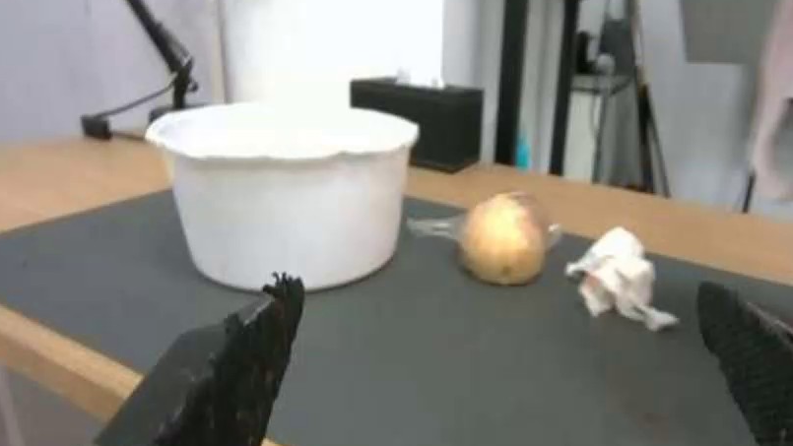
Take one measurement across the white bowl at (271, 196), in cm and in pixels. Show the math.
True size ≈ 18.8 cm
Endpoints: (174, 196), (402, 196)
Apparent size = 402 - 174 = 228 px
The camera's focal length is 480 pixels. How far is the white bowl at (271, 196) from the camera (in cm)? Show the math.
Depth = focal length · true size / apparent size = 480 · 18.8 / 228 = 39.6 cm
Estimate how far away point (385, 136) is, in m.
0.525
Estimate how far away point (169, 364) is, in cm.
8.8
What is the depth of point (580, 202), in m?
0.715
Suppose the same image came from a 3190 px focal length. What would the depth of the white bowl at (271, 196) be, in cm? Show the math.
Depth = focal length · true size / apparent size = 3190 · 18.8 / 228 = 263.0 cm
